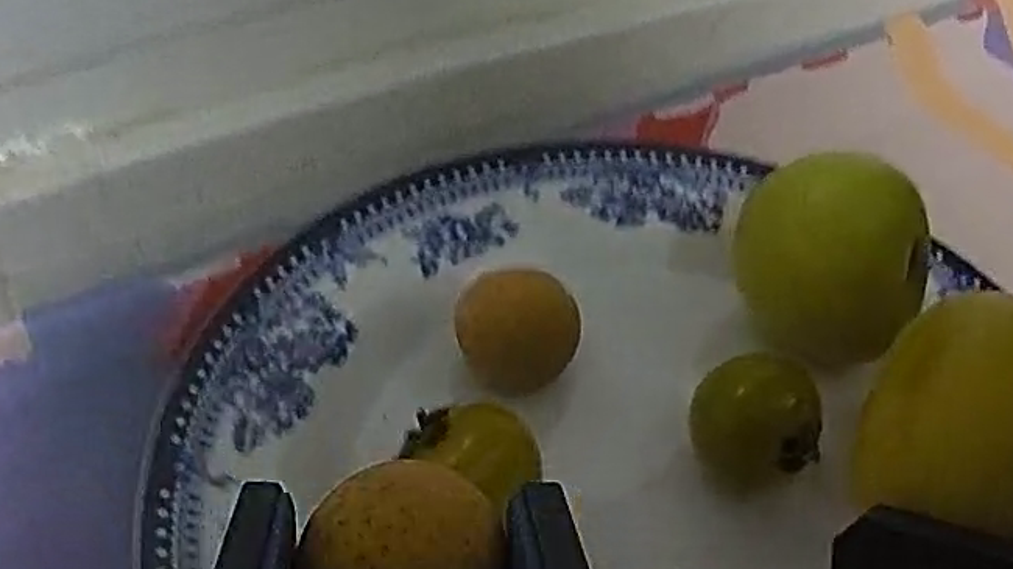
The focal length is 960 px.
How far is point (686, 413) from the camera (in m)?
0.203
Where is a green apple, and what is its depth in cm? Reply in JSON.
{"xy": [829, 245], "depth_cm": 19.2}
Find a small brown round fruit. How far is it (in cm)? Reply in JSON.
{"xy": [518, 323], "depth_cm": 20.0}
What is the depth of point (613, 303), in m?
0.227
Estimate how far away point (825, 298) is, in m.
0.194
